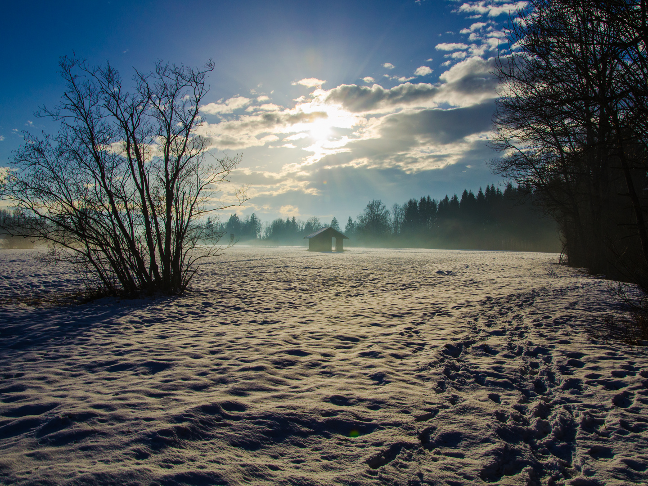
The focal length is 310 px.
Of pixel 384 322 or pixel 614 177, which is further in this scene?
pixel 614 177

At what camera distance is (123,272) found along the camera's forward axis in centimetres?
1050

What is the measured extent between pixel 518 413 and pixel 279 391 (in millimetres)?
2702

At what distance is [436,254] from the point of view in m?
38.0

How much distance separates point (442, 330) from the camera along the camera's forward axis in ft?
21.8

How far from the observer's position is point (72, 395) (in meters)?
3.58

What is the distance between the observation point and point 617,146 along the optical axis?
5.61 meters

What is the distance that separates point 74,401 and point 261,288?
927cm

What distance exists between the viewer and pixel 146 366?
458 centimetres

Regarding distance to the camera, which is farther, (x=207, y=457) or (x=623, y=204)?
(x=623, y=204)

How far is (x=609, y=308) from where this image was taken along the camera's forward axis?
8181 millimetres

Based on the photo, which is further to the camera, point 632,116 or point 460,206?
point 460,206

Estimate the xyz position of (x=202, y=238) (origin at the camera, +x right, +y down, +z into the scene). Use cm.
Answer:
(-422, -14, 1076)

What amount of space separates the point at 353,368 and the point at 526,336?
3.89 meters

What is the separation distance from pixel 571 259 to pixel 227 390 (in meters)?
23.4

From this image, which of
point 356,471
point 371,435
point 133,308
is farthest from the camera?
point 133,308

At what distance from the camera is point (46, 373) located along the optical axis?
429 centimetres

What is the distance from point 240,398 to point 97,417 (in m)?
1.38

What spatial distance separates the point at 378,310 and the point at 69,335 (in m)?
7.06

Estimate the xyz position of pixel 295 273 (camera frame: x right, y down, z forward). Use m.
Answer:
(-1.66, 1.78, 17.97)

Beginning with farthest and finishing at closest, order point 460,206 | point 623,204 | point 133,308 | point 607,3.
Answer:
1. point 460,206
2. point 623,204
3. point 133,308
4. point 607,3

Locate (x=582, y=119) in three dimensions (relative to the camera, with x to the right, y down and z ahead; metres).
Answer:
(5.42, -2.58, 6.47)

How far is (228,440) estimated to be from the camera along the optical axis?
276 centimetres
